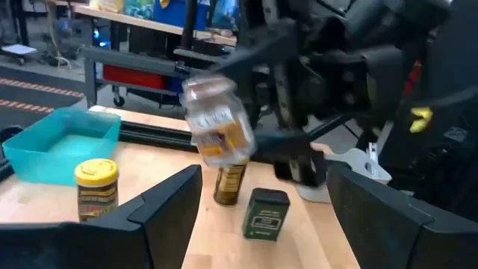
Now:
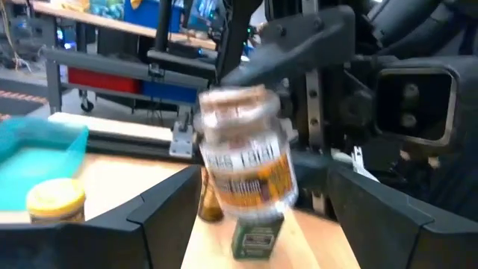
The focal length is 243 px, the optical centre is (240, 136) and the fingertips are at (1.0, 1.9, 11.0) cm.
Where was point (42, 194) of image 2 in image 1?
[86, 169]
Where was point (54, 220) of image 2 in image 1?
[95, 190]
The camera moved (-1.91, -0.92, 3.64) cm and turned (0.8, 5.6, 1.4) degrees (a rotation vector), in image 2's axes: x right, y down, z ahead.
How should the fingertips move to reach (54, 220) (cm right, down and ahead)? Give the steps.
Match in image 1: (95, 190)
Lens distortion: small
Without the rotation = (95, 190) rotated by (-0.8, -5.6, -1.4) degrees = (62, 201)
Parallax in y = 201 - 220 = -19 px
Pixels from centre = 201 - 136 = 65 px
Depth = (focal length * move down - pixels from centre * move ahead) / parallax = (243 * (-0.92) - 65 * 3.64) / (-19) = (-223.56 - 236.6) / (-19) = -460.16 / (-19) = 24.2 cm
Right of the camera: about -18.8 cm
Down from the camera: about 8.5 cm
Offset = (right, down, depth) - fingertips = (-18.8, 8.5, 24.2) - (1.0, 1.9, 11.0) = (-19.8, 6.6, 13.2) cm
Between the fingers? no
